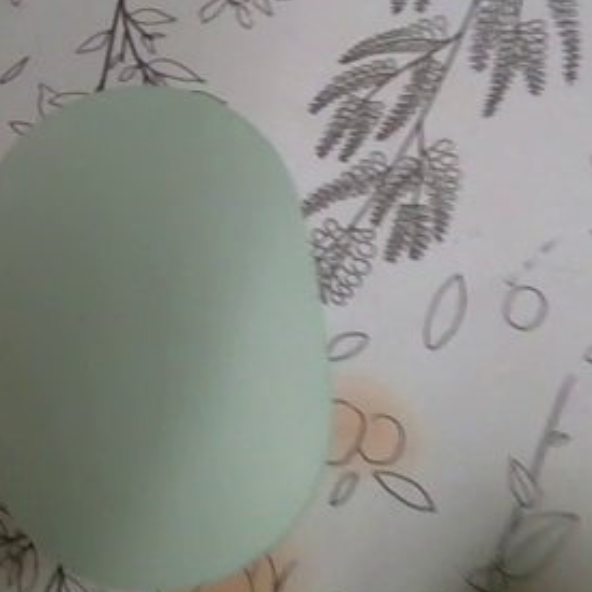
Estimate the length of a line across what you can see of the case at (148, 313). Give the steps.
Physical span ≈ 6.0 cm
Endpoints: (134, 86), (166, 591)
Span in the image = √((166 − 134)² + (591 − 86)²) = 506 px
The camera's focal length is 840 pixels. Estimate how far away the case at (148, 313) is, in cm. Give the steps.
Depth = focal length × physical span ÷ span in the image = 840 × 6.0 ÷ 506 = 10.0 cm
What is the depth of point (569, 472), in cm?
11.3
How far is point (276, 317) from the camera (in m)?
0.10
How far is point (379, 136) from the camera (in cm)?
12.6
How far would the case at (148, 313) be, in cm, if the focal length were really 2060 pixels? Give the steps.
Depth = focal length × physical span ÷ span in the image = 2060 × 6.0 ÷ 506 = 24.4 cm
